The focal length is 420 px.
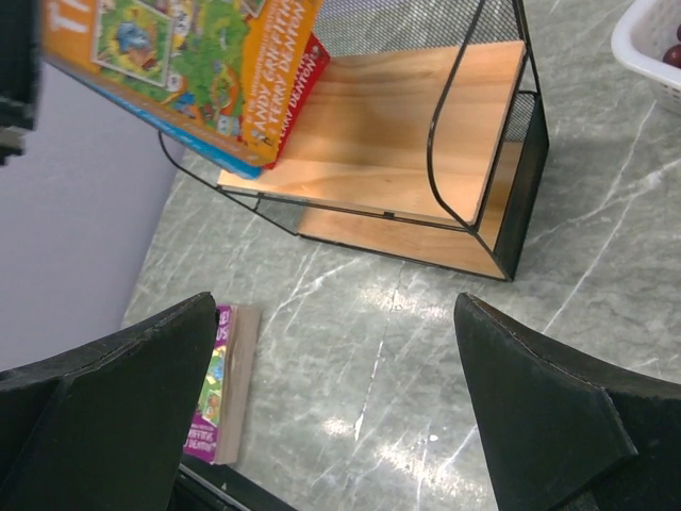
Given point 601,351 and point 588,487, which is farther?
point 601,351

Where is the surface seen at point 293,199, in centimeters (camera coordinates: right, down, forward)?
(-5.3, -5.1, 39.9)

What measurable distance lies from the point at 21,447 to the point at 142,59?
22.4 cm

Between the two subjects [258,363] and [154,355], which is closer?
[154,355]

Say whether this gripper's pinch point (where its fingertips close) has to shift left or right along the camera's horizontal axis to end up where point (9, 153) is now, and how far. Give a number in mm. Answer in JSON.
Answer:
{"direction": "left", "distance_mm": 132}

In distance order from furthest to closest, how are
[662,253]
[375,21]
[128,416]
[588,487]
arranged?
1. [375,21]
2. [662,253]
3. [128,416]
4. [588,487]

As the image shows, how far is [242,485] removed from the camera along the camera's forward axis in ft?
1.72

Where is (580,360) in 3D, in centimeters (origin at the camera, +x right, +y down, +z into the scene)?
(4.8, 2.2, 8.7)

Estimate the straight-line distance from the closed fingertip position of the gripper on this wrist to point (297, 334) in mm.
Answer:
412

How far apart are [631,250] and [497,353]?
0.36 meters

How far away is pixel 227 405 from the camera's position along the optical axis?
533 mm

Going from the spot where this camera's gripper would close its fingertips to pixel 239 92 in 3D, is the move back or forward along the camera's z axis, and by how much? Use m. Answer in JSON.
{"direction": "forward", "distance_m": 0.135}

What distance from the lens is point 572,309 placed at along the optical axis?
39.8 centimetres

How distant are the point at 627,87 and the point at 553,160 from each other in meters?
0.10

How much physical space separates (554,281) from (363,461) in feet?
0.91

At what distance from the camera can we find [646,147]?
40.6 cm

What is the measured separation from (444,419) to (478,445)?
0.04 meters

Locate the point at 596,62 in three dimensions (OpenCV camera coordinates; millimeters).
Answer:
(273, -210, 455)

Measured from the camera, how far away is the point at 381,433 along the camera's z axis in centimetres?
45.4

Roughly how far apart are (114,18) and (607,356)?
44.4 cm

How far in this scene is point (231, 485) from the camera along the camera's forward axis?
533 mm

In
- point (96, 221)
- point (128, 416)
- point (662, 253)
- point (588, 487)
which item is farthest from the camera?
point (96, 221)

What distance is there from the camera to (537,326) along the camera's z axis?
1.341 ft

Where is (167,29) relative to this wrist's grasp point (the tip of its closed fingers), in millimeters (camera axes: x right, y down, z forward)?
(-98, -146, 87)

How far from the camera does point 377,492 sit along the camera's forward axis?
439 mm

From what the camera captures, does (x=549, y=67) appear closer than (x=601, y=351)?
No

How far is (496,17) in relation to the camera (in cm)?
30.8
